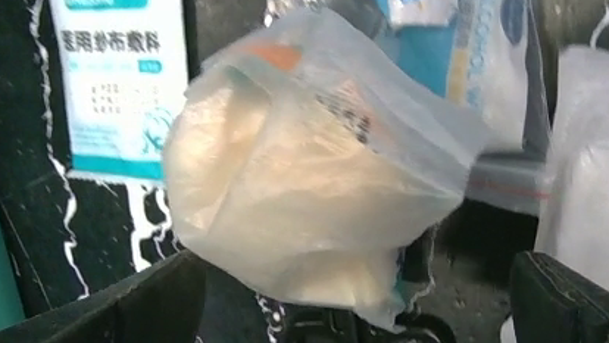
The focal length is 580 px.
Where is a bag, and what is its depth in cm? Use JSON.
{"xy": [314, 159], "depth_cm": 12.3}
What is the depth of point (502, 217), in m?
0.178
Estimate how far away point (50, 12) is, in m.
0.214
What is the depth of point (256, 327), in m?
0.219
